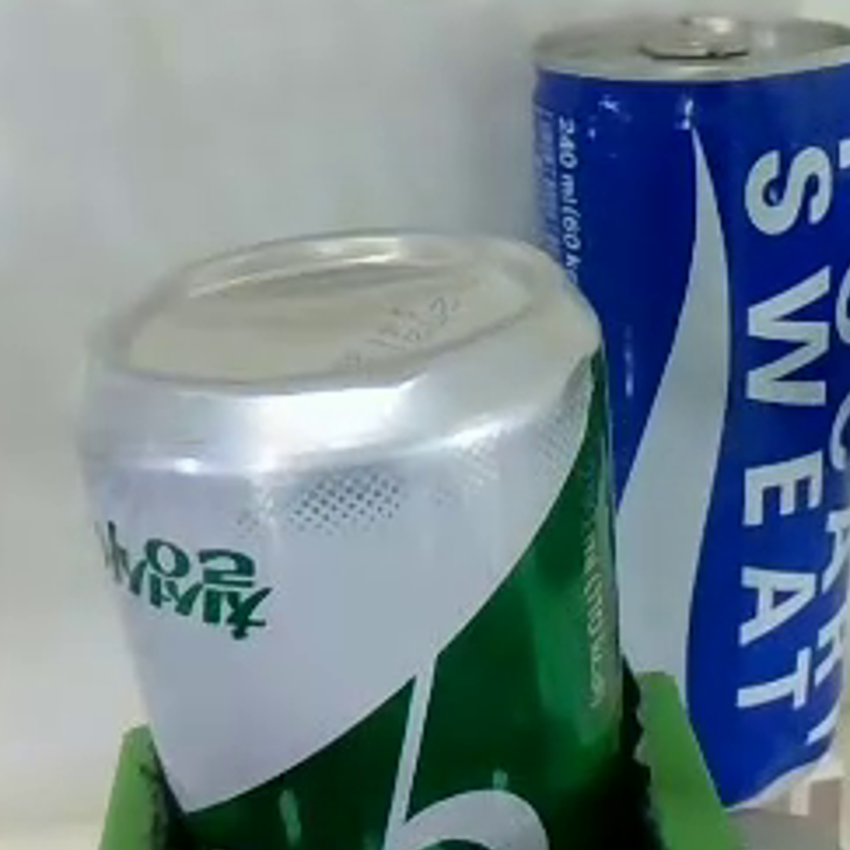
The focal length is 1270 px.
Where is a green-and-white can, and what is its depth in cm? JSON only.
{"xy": [372, 690], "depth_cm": 10.9}
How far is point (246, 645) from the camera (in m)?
0.109
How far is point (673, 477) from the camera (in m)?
0.188
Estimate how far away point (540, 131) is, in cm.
18.5
